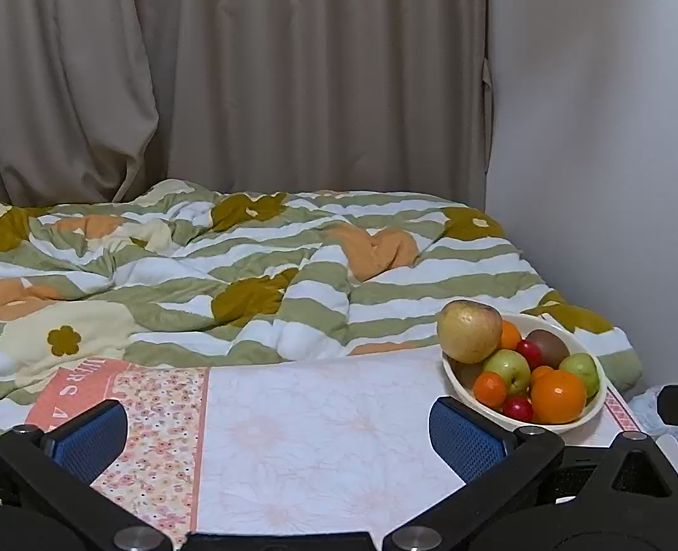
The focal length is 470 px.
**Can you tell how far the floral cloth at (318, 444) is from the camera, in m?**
0.437

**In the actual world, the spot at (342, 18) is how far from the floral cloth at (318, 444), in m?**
1.371

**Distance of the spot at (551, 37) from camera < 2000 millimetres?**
Yes.

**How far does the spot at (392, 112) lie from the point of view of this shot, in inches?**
62.0

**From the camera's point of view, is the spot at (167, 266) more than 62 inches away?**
No.

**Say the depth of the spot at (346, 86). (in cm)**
150.2

